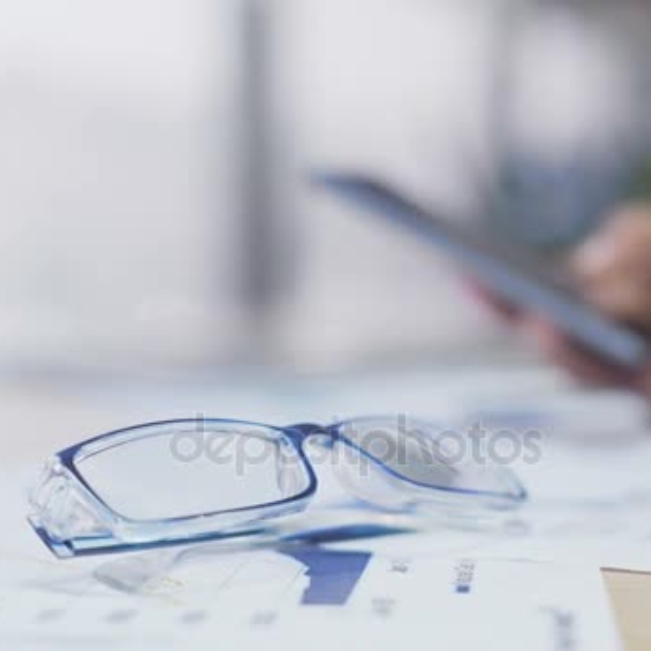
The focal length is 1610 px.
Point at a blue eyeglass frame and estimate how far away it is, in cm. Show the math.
Pixel: (122, 533)
Edges: (31, 503), (518, 480)
Span in the image = √((518 − 31)² + (503 − 480)²) = 488 px
Physical span ≈ 12.8 cm
Depth = focal length × physical span / span in the image = 1610 × 12.8 / 488 = 42.2 cm
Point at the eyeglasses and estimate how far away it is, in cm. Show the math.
Pixel: (252, 478)
Edges: (31, 497), (511, 471)
Span in the image = √((511 − 31)² + (497 − 471)²) = 481 px
Physical span ≈ 13.2 cm
Depth = focal length × physical span / span in the image = 1610 × 13.2 / 481 = 44.2 cm
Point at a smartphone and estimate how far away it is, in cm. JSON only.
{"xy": [499, 271], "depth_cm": 65.0}
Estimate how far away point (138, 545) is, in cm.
42.2
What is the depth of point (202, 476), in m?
0.447
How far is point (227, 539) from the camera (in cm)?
44.3
